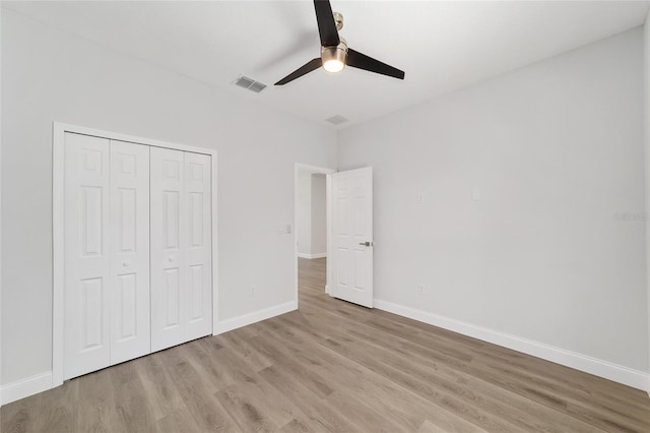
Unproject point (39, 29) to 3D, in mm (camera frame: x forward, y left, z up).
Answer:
(2123, 2351, 1532)

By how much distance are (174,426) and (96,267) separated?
1.57 metres

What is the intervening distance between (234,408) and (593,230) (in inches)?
134

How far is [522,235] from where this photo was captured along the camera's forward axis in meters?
2.73

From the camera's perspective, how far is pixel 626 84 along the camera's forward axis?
2.21 metres

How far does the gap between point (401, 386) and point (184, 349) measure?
2231 millimetres

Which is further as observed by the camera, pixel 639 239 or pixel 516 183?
pixel 516 183

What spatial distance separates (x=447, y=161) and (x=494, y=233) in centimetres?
103

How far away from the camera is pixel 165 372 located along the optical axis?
2.35m

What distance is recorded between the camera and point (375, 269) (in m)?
4.07

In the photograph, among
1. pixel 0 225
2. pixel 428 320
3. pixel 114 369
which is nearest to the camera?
pixel 0 225

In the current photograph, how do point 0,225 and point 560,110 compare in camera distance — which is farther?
point 560,110

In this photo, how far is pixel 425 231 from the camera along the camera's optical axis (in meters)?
3.50

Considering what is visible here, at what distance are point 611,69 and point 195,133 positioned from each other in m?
4.10

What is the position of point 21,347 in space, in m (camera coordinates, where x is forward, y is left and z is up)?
(2.03, 2.38, -1.03)

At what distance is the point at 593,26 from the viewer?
216 centimetres

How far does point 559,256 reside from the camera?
8.28 ft

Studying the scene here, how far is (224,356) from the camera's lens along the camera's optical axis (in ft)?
8.61

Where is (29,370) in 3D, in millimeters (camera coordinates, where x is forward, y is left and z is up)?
(2055, 2348, -1224)

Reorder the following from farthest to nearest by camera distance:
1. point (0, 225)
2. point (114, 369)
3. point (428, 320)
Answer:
point (428, 320)
point (114, 369)
point (0, 225)

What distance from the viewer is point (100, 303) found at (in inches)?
94.1

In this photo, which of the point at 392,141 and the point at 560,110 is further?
the point at 392,141

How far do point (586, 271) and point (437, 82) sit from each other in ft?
8.03
